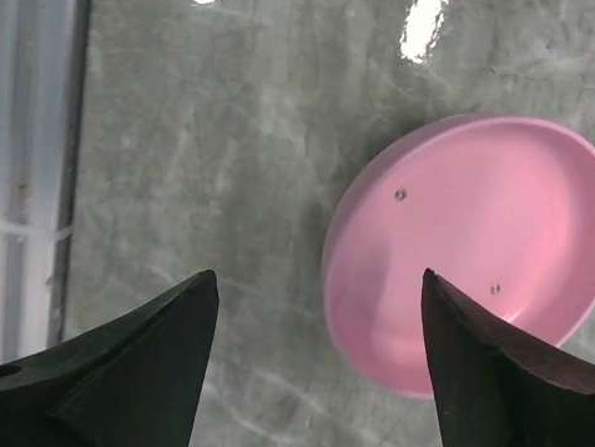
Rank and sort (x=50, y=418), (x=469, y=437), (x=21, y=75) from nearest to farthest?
(x=50, y=418), (x=469, y=437), (x=21, y=75)

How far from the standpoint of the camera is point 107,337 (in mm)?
97

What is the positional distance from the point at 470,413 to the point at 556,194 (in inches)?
4.68

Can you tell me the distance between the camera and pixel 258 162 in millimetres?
189

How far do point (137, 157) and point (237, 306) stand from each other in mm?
72

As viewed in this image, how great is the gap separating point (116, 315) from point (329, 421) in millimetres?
108

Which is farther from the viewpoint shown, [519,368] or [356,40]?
[356,40]

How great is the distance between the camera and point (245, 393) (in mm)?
226

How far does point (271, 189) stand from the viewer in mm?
192

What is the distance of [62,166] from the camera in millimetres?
191

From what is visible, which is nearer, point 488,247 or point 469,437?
point 469,437

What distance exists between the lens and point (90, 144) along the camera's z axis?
188 mm

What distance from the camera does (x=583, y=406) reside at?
49mm

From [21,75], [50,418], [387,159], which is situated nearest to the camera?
[50,418]

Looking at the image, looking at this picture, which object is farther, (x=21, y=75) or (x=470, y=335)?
(x=21, y=75)

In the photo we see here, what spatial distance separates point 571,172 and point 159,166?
15.2cm

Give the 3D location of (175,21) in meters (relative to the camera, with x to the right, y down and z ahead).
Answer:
(-0.042, -0.070, 0.173)

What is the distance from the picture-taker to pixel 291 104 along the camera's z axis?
18.1 cm

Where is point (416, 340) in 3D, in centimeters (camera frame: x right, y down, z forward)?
(4.9, 4.8, 20.0)

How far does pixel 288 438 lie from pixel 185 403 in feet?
0.427

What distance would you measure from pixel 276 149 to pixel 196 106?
0.033 metres

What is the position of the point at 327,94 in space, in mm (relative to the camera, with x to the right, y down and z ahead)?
(11, -47, 179)

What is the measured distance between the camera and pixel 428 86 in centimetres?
17.7
